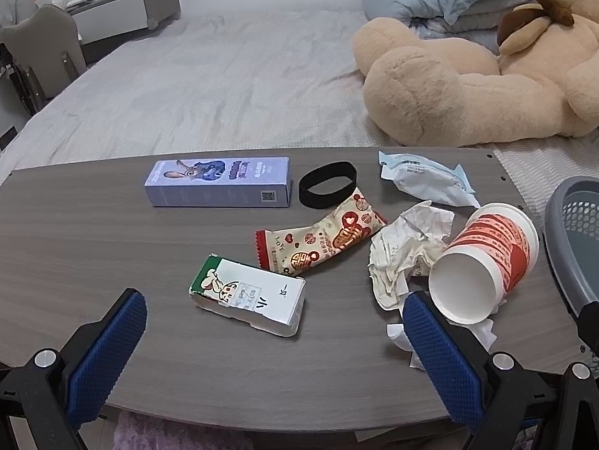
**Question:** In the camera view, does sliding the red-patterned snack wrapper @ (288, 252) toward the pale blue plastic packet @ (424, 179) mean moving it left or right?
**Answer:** right

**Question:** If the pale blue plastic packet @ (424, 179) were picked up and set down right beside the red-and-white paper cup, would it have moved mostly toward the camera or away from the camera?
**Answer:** toward the camera

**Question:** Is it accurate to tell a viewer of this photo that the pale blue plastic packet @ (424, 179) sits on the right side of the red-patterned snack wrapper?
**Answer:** yes

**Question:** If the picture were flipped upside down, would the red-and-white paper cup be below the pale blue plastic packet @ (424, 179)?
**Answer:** no

